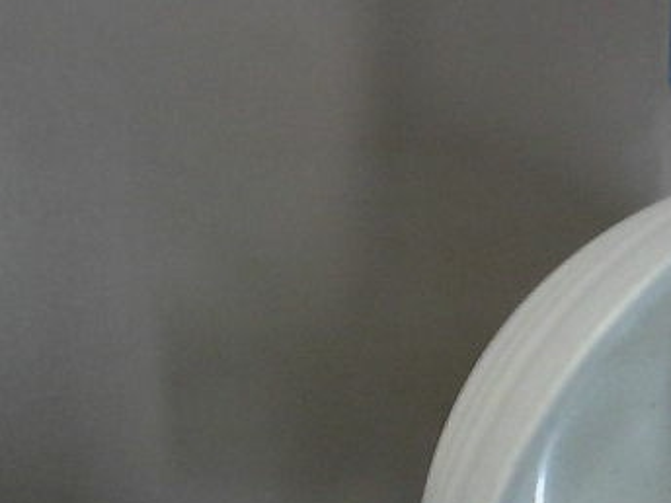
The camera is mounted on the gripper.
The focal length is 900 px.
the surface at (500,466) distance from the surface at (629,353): 8.2 cm
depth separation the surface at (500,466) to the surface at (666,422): 7.7 cm
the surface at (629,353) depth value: 19.6 cm
